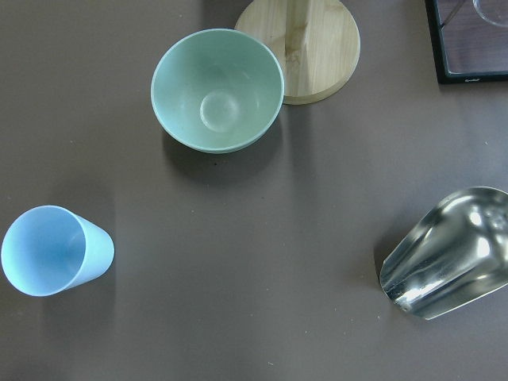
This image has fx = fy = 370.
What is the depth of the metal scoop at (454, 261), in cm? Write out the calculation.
True size ≈ 9.6 cm
Endpoints: (431, 210), (472, 301)
Size in the image = √((472 − 431)² + (301 − 210)²) = 100 px
Depth = focal length × true size / size in the image = 370 × 9.6 / 100 = 35.5 cm
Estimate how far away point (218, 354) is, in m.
0.371
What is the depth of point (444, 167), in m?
0.404
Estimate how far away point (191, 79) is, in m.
0.411
